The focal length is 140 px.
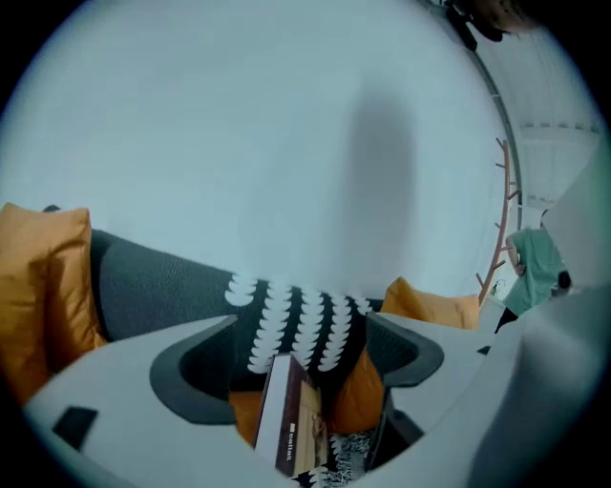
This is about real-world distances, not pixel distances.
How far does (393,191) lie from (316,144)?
0.204 m

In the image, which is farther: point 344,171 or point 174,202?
point 344,171

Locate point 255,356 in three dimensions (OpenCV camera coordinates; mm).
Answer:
(-81, 185, 198)

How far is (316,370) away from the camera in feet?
0.764

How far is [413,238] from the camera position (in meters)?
0.339

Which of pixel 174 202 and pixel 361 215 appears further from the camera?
pixel 361 215

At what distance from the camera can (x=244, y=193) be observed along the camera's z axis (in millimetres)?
220

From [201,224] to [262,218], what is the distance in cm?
10.3

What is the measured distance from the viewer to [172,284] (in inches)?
6.82

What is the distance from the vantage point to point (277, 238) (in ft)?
0.823

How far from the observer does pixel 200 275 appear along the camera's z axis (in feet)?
0.647

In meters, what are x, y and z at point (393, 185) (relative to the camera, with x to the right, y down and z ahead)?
(0.207, -0.140, 0.289)

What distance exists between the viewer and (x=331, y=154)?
24.1 cm

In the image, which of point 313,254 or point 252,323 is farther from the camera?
point 313,254

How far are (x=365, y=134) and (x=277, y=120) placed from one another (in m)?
0.180

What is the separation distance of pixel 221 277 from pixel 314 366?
241mm

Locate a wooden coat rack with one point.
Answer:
(503, 217)

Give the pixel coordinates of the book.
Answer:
[291, 419]

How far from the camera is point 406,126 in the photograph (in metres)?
0.260
